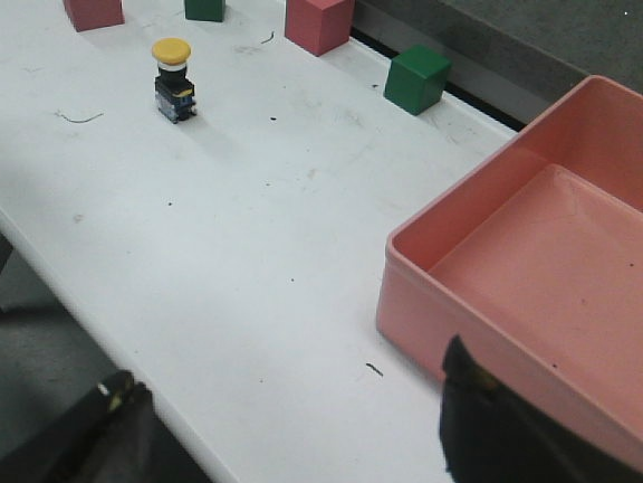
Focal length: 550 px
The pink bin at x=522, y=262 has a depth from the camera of 49.3 cm.
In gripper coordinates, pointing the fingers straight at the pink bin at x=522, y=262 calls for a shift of 20.9 cm right and 10.8 cm down.
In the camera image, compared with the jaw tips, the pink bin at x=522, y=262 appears higher.
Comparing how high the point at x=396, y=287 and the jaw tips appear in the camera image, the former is higher.
